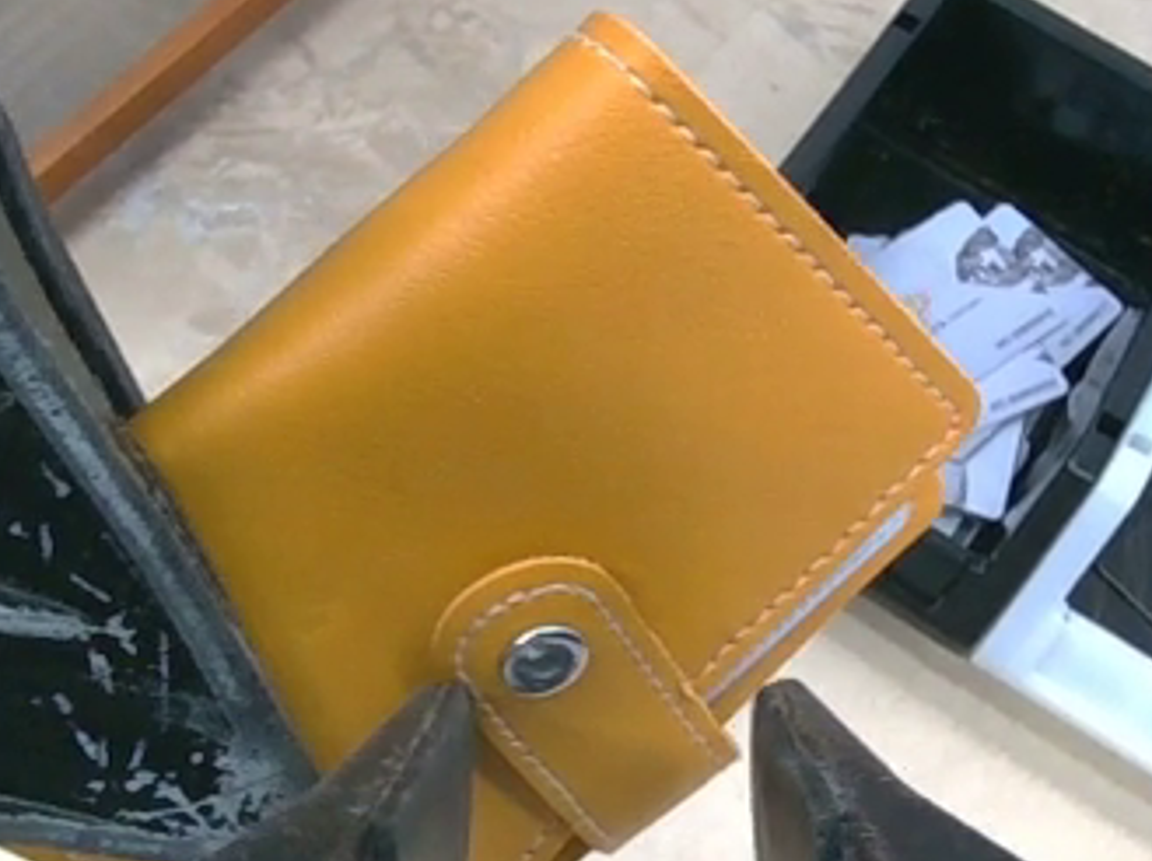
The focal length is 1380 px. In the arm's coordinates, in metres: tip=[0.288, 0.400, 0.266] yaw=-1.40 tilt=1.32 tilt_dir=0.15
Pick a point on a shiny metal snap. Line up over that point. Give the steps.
Shiny metal snap: at (544, 659)
Where the gripper would land: (608, 710)
Offset right in the image ≈ -0.007 m
Offset up in the image ≈ 0.003 m
Image right, in the arm's axes = (cos(yaw), sin(yaw)) = (cos(-1.40), sin(-1.40)) = (0.170, -0.985)
Image up, in the arm's axes = (-sin(yaw), cos(yaw)) = (0.985, 0.170)
Move = offset right · image right + offset up · image up = -0.007 · (0.170, -0.985) + 0.003 · (0.985, 0.170) = (0.002, 0.007) m
Target = tip + move = (0.288, 0.400) + (0.002, 0.007) = (0.290, 0.407) m
Length of the move = √(0.002² + 0.007²) = 0.007 m
Lined up already (within 0.02 m)? 0.007 < 0.02, so yes
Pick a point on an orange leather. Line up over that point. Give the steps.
Orange leather: at (590, 390)
Where the gripper would land: (608, 710)
Offset right in the image ≈ -0.004 m
Offset up in the image ≈ 0.023 m
Image right, in the arm's axes = (cos(yaw), sin(yaw)) = (cos(-1.40), sin(-1.40)) = (0.170, -0.985)
Image up, in the arm's axes = (-sin(yaw), cos(yaw)) = (0.985, 0.170)
Move = offset right · image right + offset up · image up = -0.004 · (0.170, -0.985) + 0.023 · (0.985, 0.170) = (0.022, 0.008) m
Target = tip + move = (0.288, 0.400) + (0.022, 0.008) = (0.310, 0.408) m
Length of the move = √(0.022² + 0.008²) = 0.023 m
Lined up already (within 0.02 m)? 0.023 ≥ 0.02, so no
